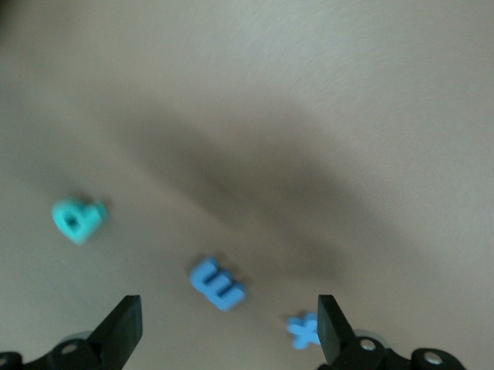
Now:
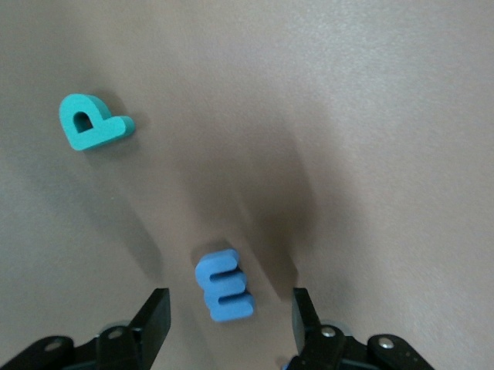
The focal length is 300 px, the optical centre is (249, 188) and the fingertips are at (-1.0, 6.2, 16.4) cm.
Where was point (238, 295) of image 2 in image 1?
[229, 287]
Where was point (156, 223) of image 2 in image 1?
[149, 256]
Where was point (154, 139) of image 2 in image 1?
[123, 211]
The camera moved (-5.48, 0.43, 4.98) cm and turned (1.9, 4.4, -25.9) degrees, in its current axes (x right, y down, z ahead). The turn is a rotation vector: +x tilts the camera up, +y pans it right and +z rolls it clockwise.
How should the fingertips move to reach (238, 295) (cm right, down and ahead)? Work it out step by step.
Same point in image 1: (229, 287)
Lens distortion: small
Without the rotation = (229, 287) rotated by (-1.9, -4.4, 25.9) degrees = (161, 275)
Disparity in x = 161 - 238 = -77 px
Pixels from centre = 161 - 249 = -88 px
Depth = (focal length · move right - pixels from centre · move ahead) / disparity = (300 · (-5.48) - (-88) · 4.98) / (-77) = (-1644 - (-438.24)) / (-77) = -1205.76 / (-77) = 15.7 cm
Right of the camera = (x - centre x) · depth / focal length = (238 - 249) · 15.7 / 300 = -0.6 cm
Down from the camera = (y - centre y) · depth / focal length = (295 - 188) · 15.7 / 300 = 5.6 cm
From the fingertips = (right, down, depth) - fingertips = (-0.6, 5.6, 15.7) - (-1.0, 6.2, 16.4) = (0.4, -0.6, -0.7) cm
Would closing now pinch that exact spot? yes
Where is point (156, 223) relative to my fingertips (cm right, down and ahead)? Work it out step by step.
Same point in image 1: (149, 256)
Lens distortion: small
Without the rotation = (149, 256) rotated by (-1.9, -4.4, 25.9) degrees = (100, 211)
Disparity in x = 100 - 156 = -56 px
Pixels from centre = 100 - 249 = -149 px
Depth = (focal length · move right - pixels from centre · move ahead) / disparity = (300 · (-5.48) - (-149) · 4.98) / (-56) = (-1644 - (-742.02)) / (-56) = -901.98 / (-56) = 16.1 cm
Right of the camera = (x - centre x) · depth / focal length = (156 - 249) · 16.1 / 300 = -5.0 cm
Down from the camera = (y - centre y) · depth / focal length = (223 - 188) · 16.1 / 300 = 1.9 cm
From the fingertips = (right, down, depth) - fingertips = (-5.0, 1.9, 16.1) - (-1.0, 6.2, 16.4) = (-4.0, -4.3, -0.3) cm
Would closing now pinch that exact spot? no
